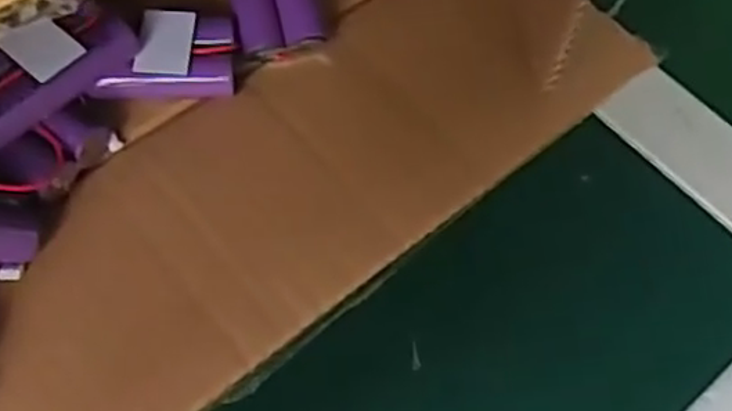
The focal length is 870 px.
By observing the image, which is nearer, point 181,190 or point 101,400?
point 101,400

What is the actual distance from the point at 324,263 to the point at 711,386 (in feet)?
0.465

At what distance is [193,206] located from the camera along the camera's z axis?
32.4cm

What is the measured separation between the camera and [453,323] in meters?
0.317

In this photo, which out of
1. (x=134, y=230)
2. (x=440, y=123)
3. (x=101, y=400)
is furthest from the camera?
(x=440, y=123)

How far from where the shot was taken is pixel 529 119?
13.99 inches

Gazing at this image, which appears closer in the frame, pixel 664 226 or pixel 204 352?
pixel 204 352

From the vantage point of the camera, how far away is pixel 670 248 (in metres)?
0.337

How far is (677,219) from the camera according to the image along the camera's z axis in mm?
344

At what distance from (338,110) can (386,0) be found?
0.063 meters

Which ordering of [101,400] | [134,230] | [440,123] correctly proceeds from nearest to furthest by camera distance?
1. [101,400]
2. [134,230]
3. [440,123]

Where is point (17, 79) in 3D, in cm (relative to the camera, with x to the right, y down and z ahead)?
(-12.2, -4.4, 30.4)

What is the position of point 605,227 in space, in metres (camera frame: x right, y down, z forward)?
(0.094, 0.008, 0.340)

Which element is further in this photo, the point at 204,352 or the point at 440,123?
the point at 440,123

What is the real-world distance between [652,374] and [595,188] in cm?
7.8

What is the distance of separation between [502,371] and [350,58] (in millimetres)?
141

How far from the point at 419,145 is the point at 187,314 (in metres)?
0.112

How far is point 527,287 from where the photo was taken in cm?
32.4

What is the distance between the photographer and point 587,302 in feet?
1.060

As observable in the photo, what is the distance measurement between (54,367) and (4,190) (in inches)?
2.49

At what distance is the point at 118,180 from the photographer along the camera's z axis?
0.330 metres

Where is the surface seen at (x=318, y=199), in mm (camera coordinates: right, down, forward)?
(-18, -2, 330)

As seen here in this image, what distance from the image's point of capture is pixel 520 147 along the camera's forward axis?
1.151ft
